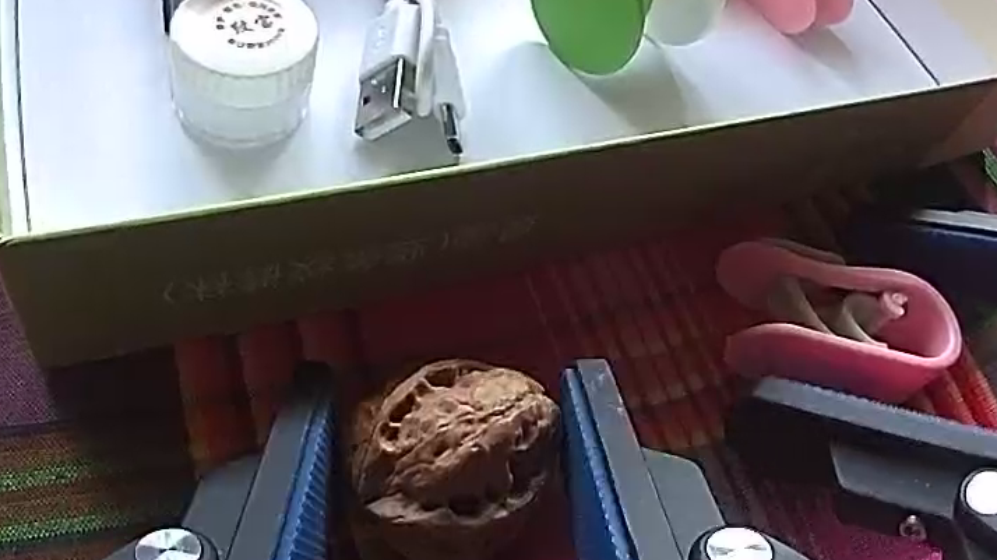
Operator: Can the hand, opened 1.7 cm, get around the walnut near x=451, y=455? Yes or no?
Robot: No.
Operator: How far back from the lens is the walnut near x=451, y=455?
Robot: About 10.0 cm.
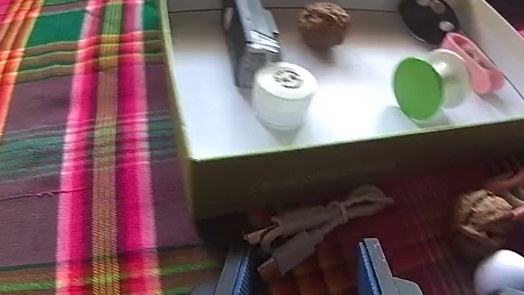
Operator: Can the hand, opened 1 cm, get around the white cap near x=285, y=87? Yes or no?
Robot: No.
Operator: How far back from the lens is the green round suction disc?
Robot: About 18.4 cm.
